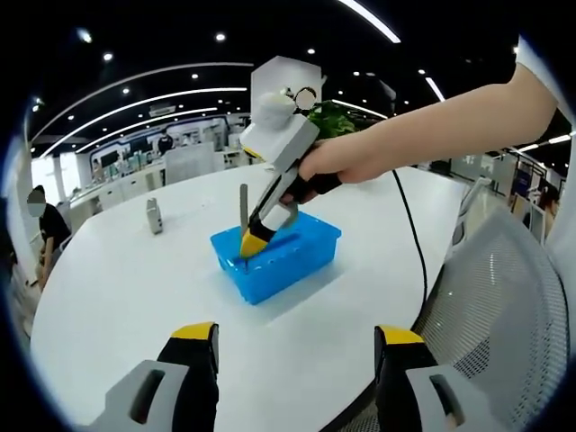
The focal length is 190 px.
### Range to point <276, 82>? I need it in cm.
About 211.1 centimetres.

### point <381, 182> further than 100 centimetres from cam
No.

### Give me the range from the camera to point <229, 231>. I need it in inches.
About 11.1 inches.

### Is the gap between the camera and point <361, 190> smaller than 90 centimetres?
Yes.

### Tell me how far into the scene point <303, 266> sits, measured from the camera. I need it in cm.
About 25.8 centimetres.

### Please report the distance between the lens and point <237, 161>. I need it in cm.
About 333.3 centimetres.

